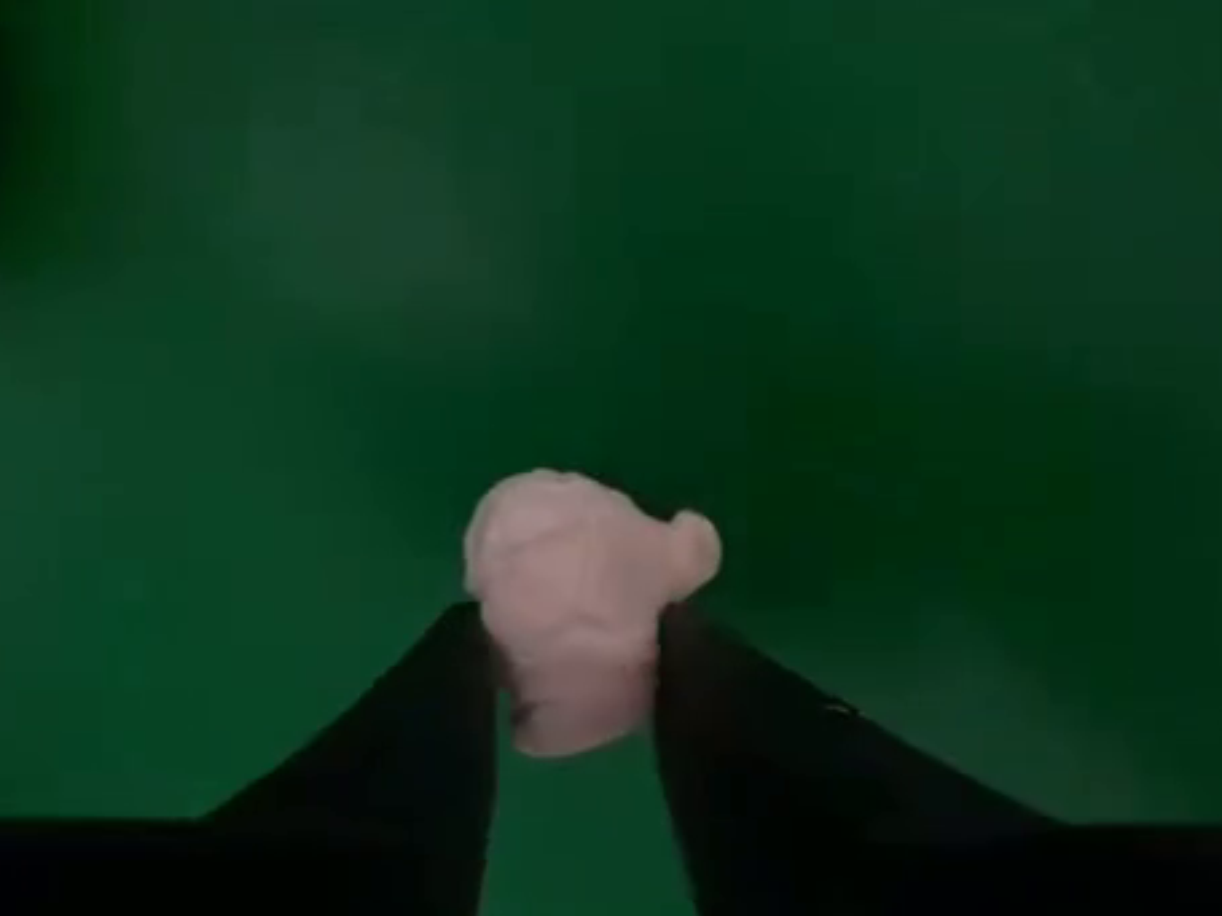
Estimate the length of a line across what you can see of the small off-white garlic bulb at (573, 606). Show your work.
True size ≈ 3.4 cm
Edge pixels: (525, 754), (612, 489)
Size in pixels = √((612 − 525)² + (754 − 489)²) = 279 px
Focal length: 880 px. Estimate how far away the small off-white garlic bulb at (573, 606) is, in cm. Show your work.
Distance = focal length × true size / size in pixels = 880 × 3.4 / 279 = 10.7 cm
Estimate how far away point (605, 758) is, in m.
0.13
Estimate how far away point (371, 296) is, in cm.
12.1
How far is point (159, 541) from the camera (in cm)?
13.9
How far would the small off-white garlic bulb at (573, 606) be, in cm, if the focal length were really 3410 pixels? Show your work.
Distance = focal length × true size / size in pixels = 3410 × 3.4 / 279 = 41.6 cm
